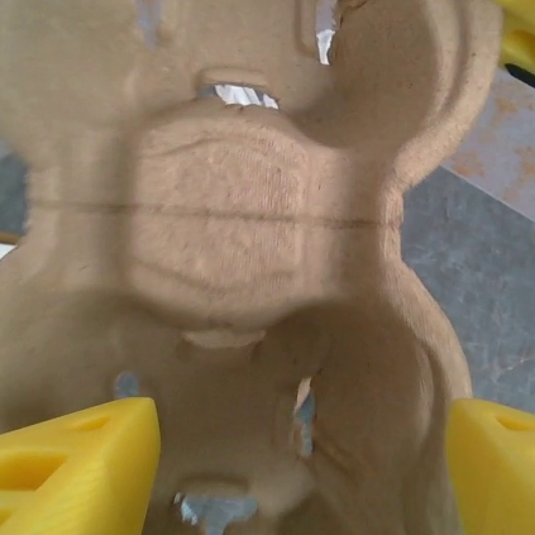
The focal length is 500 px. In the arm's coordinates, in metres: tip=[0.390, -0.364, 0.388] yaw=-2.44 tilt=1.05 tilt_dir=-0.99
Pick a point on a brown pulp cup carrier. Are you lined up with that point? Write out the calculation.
Brown pulp cup carrier: at (209, 248)
Spot straight below the gripper: (218, 529)
Error right in the picture: about -0.020 m
Error up in the picture: about 0.026 m
Picture right, in the arm's axes = (cos(yaw), sin(yaw)) = (cos(-2.44), sin(-2.44)) = (-0.764, -0.645)
Picture up, in the arm's axes = (-sin(yaw), cos(yaw)) = (0.645, -0.764)
Move = error right * picture right + error up * picture up = -0.020 * (-0.764, -0.645) + 0.026 * (0.645, -0.764) = (0.032, -0.007) m
New position = tip + move = (0.390, -0.364) + (0.032, -0.007) = (0.422, -0.371) m
Length of the move = sqrt(0.032^2 + (-0.007)^2) = 0.033 m
Lined up (within 0.02 m)? 0.033 >= 0.02, so no
